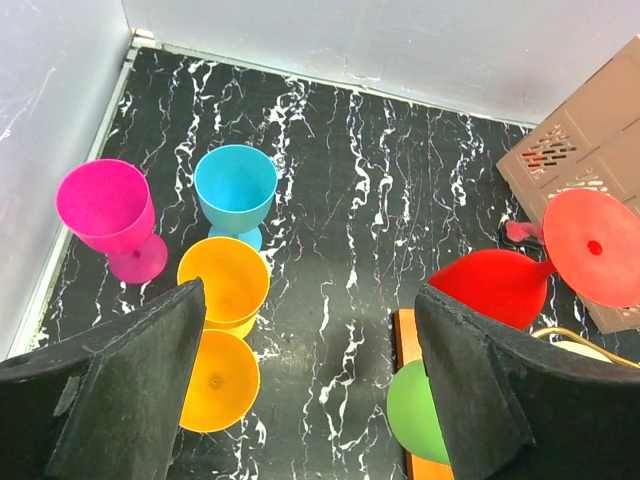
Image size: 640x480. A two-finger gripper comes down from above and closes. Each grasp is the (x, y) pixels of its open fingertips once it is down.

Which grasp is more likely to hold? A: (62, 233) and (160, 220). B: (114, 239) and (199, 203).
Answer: A

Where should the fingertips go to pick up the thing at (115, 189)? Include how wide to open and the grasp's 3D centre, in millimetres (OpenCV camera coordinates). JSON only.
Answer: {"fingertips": [[72, 237], [156, 197]], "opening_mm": 90, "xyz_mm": [-203, -27, 402]}

